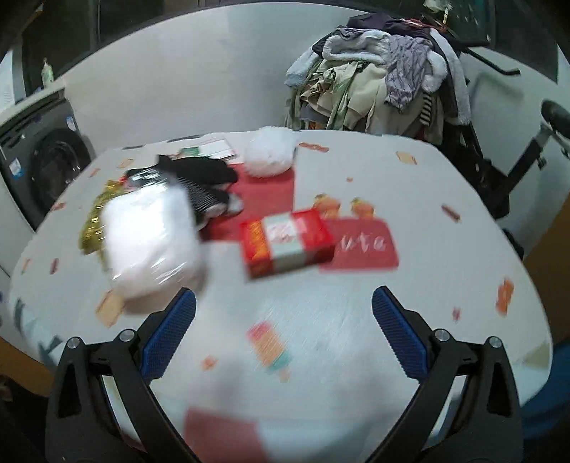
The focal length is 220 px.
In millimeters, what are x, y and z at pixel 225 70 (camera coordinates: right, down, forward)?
(-290, -791, 843)

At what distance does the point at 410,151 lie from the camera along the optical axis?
1.305 feet

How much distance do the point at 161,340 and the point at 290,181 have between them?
0.283 meters

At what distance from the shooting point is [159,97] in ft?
2.776

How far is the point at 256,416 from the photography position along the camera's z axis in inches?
4.82

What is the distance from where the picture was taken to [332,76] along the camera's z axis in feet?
1.947

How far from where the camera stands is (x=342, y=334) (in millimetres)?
167

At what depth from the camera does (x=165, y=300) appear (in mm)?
193

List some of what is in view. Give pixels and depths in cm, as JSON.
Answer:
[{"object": "white fluffy ball", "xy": [269, 151], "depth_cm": 30.7}, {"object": "red box", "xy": [286, 242], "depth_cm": 20.9}]

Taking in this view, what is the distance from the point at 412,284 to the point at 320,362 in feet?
0.392

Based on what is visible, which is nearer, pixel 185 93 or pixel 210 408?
pixel 210 408

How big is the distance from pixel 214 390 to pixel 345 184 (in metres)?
0.303

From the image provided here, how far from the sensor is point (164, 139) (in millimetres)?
1020

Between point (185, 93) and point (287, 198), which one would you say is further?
point (185, 93)

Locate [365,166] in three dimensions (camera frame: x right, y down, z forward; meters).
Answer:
(0.136, -0.109, 0.347)

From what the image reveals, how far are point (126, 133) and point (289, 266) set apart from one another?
1290 mm

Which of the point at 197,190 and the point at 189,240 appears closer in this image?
the point at 189,240

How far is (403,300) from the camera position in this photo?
0.599 feet
